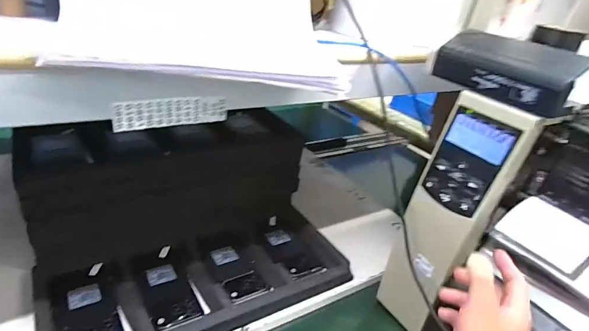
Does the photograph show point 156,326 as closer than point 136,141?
Yes

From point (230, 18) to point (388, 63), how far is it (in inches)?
8.66

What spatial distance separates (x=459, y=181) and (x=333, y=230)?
0.336m

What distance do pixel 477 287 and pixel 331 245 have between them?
14.04 inches

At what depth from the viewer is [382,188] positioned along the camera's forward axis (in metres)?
1.441

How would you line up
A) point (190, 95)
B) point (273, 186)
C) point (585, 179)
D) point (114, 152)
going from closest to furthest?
point (190, 95) → point (585, 179) → point (114, 152) → point (273, 186)

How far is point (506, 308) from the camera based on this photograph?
383mm

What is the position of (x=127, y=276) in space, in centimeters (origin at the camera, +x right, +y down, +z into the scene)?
(-27.1, 18.0, 56.3)

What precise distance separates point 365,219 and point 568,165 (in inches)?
16.06

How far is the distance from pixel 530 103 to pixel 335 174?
564mm

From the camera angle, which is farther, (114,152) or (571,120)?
(114,152)

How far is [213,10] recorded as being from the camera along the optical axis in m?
0.446

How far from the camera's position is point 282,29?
1.551ft

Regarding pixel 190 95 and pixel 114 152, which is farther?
pixel 114 152

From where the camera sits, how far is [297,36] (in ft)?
1.566

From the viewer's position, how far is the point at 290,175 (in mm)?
753

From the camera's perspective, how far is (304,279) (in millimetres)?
610

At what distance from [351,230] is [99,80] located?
58.2 centimetres

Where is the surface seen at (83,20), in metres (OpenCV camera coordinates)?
(-0.238, -0.163, 0.396)

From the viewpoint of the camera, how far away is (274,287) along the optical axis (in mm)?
582

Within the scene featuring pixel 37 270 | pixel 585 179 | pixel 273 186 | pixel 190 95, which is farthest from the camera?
pixel 273 186

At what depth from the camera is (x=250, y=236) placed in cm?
70.8

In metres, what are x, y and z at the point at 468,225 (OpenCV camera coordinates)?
(0.217, 0.076, 0.475)
